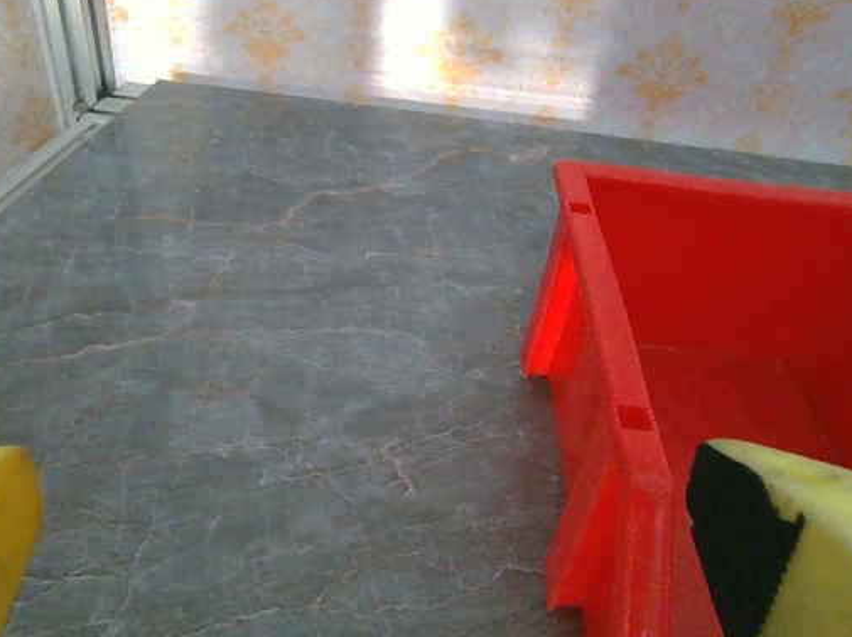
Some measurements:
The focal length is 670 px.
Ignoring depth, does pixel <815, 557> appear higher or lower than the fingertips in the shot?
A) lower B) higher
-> A) lower
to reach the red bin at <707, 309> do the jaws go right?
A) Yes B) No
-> A) Yes
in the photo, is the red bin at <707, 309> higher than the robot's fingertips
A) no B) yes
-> B) yes
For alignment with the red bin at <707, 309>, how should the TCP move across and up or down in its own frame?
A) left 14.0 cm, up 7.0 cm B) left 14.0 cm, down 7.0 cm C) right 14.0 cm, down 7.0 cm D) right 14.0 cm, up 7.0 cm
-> C) right 14.0 cm, down 7.0 cm
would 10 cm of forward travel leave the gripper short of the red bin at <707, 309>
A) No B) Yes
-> B) Yes
